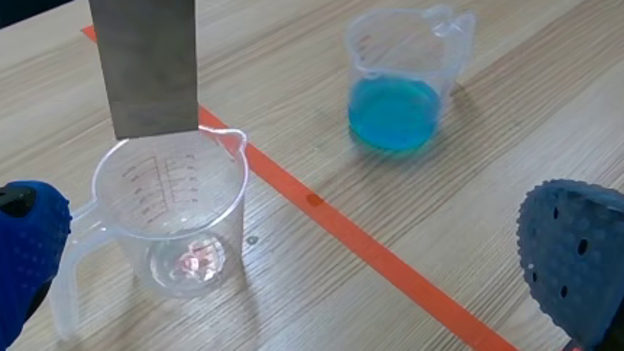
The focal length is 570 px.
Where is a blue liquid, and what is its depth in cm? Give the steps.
Position in the image: (394, 112)
Opposite edges: (349, 113), (439, 113)
Size in pixels = 439 − 349 = 90 px
Physical size ≈ 7.0 cm
Distance from the camera = focal length × physical size ÷ size in pixels = 570 × 7.0 ÷ 90 = 44.3 cm
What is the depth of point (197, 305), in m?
0.375
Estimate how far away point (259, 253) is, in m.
0.403
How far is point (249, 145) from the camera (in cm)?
48.1
